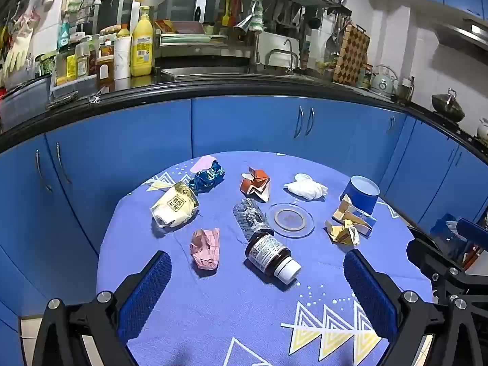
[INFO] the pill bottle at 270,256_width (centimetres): 4
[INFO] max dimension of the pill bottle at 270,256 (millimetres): 72
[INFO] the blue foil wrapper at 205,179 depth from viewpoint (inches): 15
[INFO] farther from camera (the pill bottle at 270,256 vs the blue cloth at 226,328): pill bottle
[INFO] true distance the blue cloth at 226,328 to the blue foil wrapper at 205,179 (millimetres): 261
